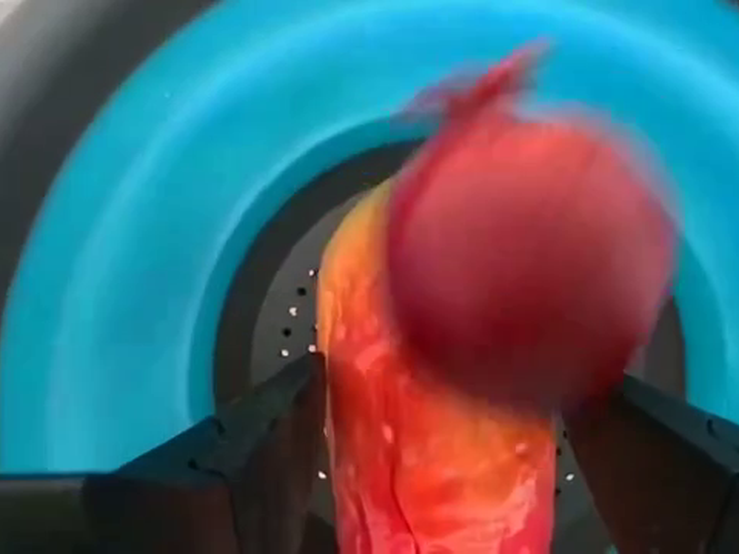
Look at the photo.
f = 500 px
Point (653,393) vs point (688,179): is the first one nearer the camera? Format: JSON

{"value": true}

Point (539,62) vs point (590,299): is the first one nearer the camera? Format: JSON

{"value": false}

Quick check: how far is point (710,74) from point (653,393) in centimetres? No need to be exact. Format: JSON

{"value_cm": 7}

